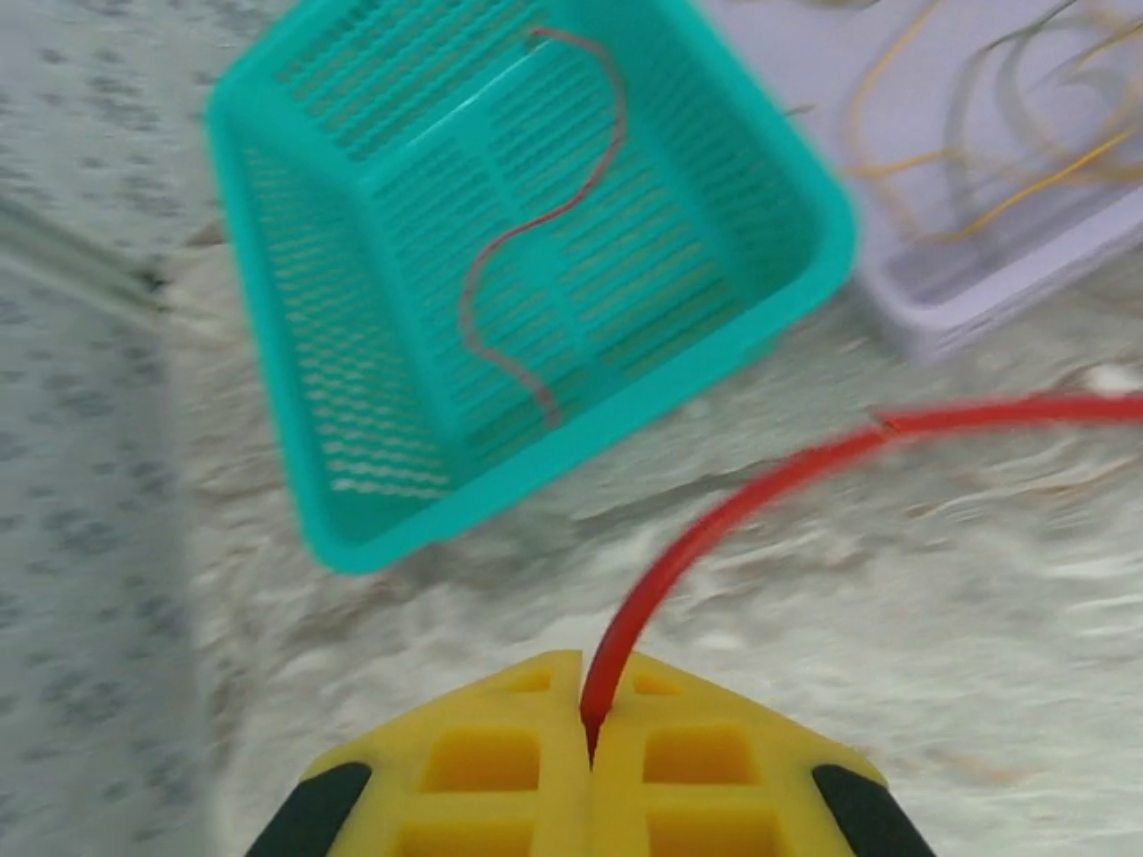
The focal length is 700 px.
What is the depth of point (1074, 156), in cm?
32.0
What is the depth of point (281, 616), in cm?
43.5
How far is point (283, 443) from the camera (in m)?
0.327
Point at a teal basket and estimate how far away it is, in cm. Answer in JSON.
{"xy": [390, 133], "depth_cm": 49.0}
